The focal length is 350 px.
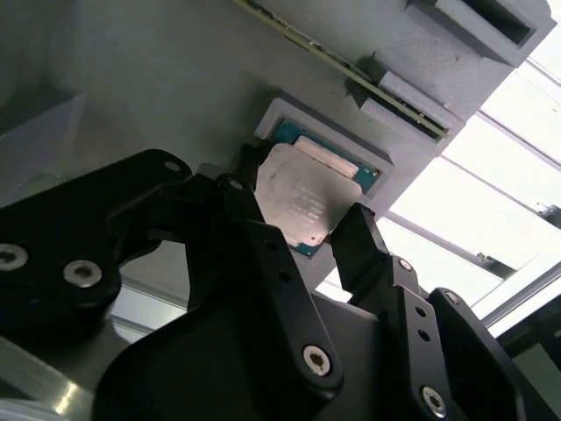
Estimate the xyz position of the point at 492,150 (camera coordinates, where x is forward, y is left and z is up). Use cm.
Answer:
(15.7, -9.7, 2.6)

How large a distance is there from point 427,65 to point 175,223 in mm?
109

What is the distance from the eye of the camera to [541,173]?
0.536 feet

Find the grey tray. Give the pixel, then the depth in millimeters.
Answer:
(175, 79), 137 millimeters

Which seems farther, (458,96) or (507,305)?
(507,305)

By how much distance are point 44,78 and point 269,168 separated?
0.321ft

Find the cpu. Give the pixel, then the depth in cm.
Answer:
(301, 197), 15.0 cm

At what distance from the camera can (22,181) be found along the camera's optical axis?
129 millimetres

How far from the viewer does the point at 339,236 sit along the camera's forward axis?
0.502 ft

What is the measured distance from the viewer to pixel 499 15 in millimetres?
105

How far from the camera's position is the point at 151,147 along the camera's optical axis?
153mm

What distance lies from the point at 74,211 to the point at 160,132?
8.2cm

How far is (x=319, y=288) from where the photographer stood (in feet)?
0.680

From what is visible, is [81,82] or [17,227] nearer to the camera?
[17,227]

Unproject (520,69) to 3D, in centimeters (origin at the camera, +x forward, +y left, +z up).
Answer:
(13.8, -9.7, 5.6)

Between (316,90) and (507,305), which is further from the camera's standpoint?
(507,305)

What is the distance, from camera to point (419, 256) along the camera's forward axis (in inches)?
7.55

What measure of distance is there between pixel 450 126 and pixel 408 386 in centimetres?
8.7

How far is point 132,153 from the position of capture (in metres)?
0.155
